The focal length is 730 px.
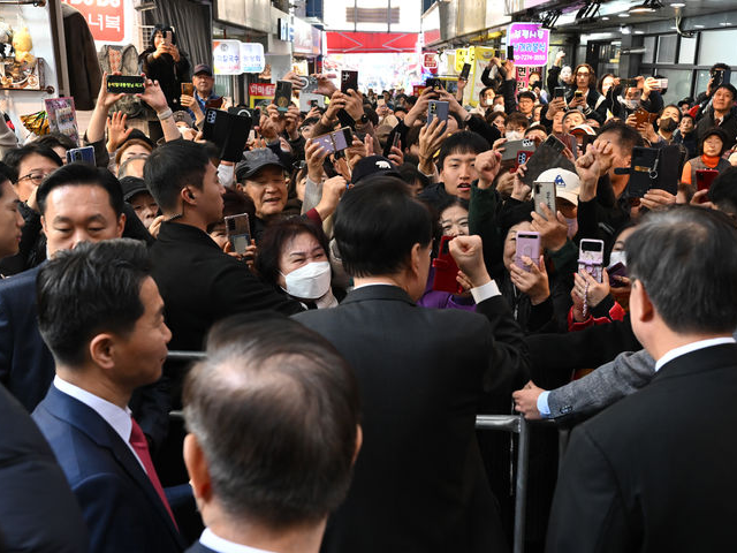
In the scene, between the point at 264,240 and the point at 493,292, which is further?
the point at 264,240

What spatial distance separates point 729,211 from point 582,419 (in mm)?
1528

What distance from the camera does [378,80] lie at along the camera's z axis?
45.3 meters

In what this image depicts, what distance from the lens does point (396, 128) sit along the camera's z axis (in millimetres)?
6165

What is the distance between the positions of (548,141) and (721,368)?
2591 millimetres

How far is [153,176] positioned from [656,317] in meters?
1.93

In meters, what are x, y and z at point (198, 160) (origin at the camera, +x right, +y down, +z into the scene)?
(-0.65, -0.44, 2.80)

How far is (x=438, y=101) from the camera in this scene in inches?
201

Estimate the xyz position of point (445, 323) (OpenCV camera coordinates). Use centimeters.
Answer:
(18, 11, 172)

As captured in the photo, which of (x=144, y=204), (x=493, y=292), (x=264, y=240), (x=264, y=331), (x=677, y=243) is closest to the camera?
(x=264, y=331)

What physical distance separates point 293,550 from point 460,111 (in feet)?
16.6

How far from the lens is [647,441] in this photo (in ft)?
4.67

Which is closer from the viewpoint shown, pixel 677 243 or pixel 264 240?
pixel 677 243

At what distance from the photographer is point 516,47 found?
14478mm

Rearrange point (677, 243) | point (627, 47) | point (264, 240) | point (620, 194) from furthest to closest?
point (627, 47) > point (620, 194) > point (264, 240) > point (677, 243)

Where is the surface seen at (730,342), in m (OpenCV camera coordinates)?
(0.75, 0.14, 1.49)

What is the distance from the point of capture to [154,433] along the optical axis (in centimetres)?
222

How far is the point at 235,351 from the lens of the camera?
41.1 inches

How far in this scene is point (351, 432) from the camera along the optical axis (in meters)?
1.05

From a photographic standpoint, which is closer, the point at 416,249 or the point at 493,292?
the point at 416,249

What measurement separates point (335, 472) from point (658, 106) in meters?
9.48

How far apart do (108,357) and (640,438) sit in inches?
46.1

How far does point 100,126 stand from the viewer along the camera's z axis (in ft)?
14.7
